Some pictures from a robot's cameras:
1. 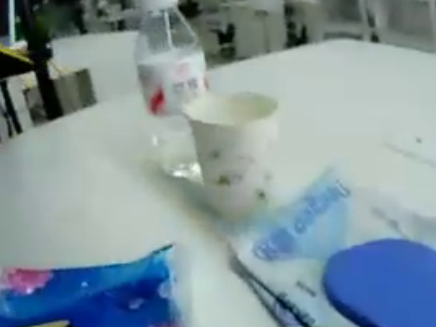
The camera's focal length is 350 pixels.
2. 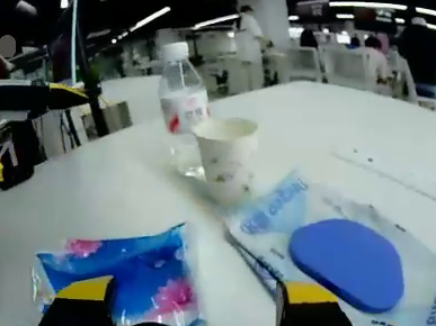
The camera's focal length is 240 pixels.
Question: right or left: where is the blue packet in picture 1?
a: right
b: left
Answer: b

